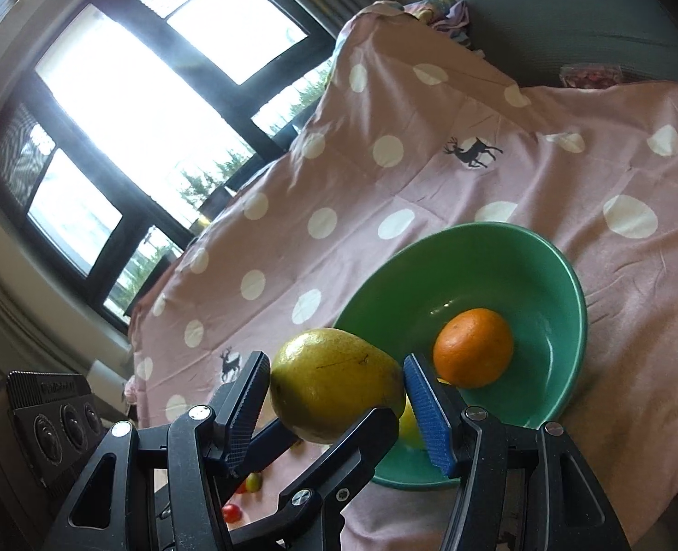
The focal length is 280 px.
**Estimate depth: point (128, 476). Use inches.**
~1.6 inches.

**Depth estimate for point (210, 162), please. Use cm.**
~116.0 centimetres.

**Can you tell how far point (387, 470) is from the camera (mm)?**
~133 millimetres.

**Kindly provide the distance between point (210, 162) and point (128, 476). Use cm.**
~137.2 centimetres.

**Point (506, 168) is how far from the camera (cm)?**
~35.1 centimetres.

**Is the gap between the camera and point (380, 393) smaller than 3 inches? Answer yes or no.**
No.

